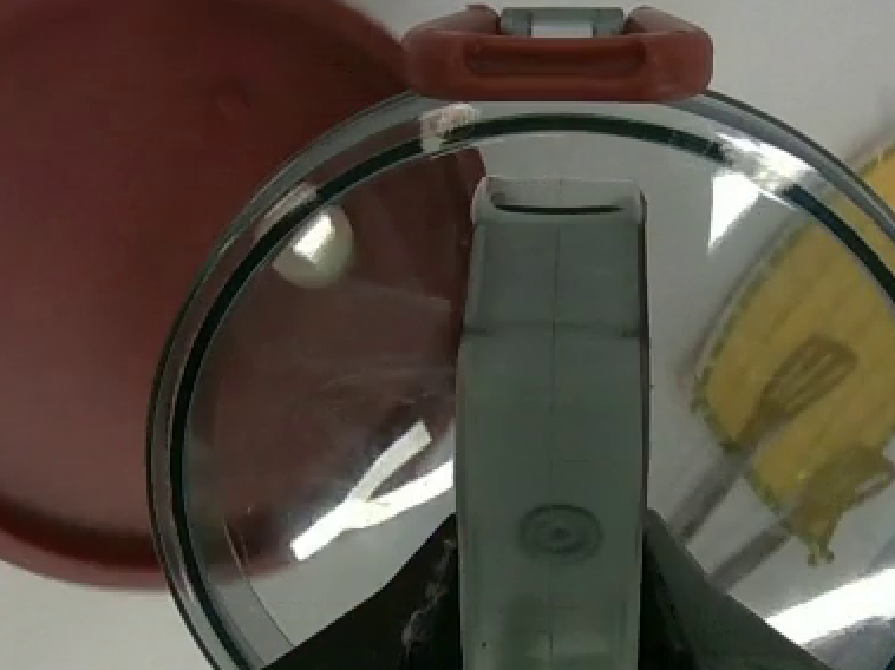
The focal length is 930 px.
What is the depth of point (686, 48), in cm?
11.1
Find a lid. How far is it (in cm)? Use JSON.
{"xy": [41, 178], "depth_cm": 18.5}
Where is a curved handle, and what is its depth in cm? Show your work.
Position in the image: (461, 57)
Endpoints: (404, 53), (711, 53)
Size in pixels = 711 - 404 = 307 px
Physical size ≈ 3.7 cm
Distance from the camera = focal length × physical size / size in pixels = 930 × 3.7 / 307 = 11.2 cm
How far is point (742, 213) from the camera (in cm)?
14.5
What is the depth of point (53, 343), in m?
0.200
